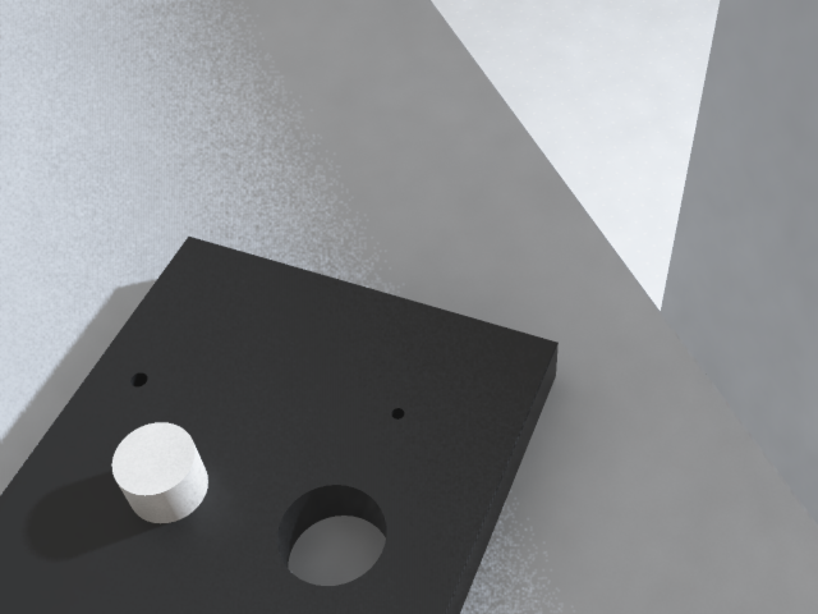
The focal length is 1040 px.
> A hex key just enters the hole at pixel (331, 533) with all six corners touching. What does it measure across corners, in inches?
1.3
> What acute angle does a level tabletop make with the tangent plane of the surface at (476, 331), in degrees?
0
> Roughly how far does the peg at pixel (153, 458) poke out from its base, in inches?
0.7
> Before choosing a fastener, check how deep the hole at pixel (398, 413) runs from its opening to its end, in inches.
0.2
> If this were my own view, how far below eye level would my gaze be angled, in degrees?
51
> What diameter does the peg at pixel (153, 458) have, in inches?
1.0
